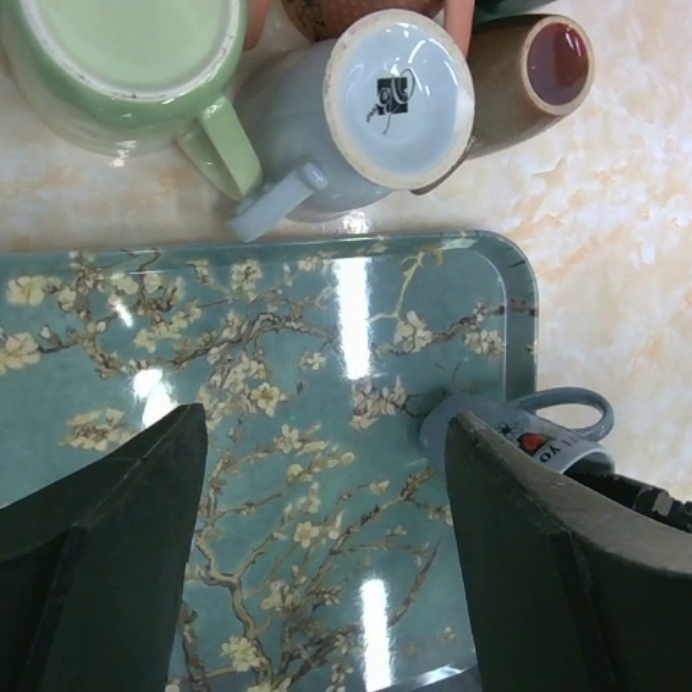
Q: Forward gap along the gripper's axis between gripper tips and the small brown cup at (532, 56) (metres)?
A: About 0.184m
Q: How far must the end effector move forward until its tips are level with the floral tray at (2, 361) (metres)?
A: About 0.094m
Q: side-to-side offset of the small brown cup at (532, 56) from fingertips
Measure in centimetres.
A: Right: 9.1cm
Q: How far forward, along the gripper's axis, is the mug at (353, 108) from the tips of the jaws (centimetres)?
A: About 13.9cm
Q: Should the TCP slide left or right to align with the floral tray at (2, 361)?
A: Left
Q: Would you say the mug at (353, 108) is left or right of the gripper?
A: Right
